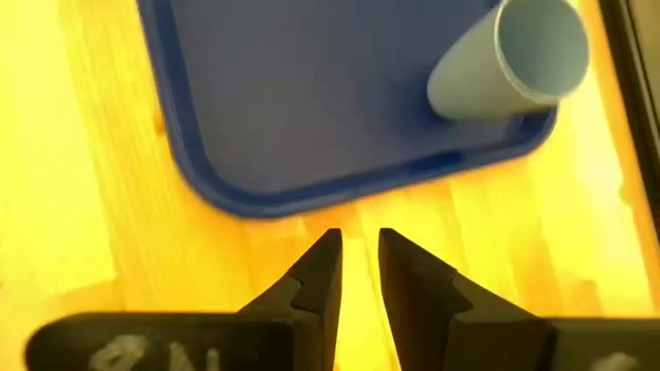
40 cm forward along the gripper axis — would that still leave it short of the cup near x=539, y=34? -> No.
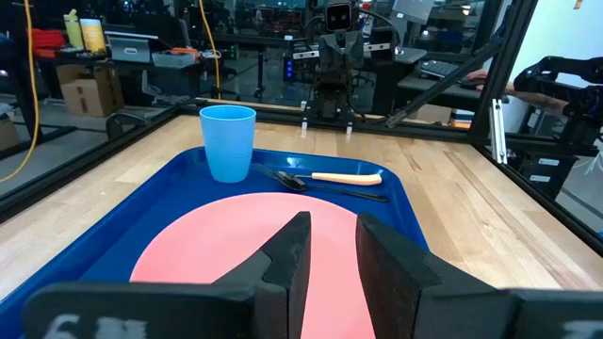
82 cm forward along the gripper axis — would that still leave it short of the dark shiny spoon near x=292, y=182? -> No.
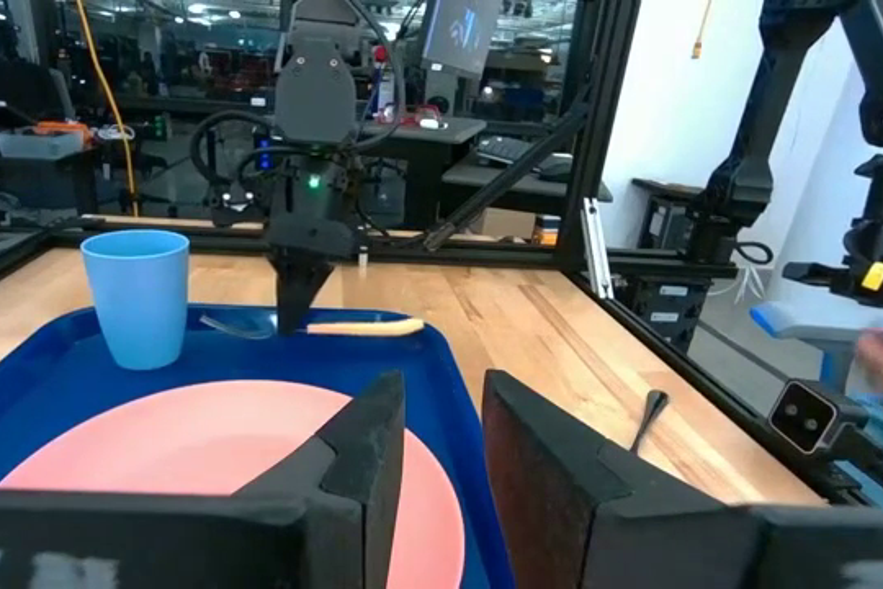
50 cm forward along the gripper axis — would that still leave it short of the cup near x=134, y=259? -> No.
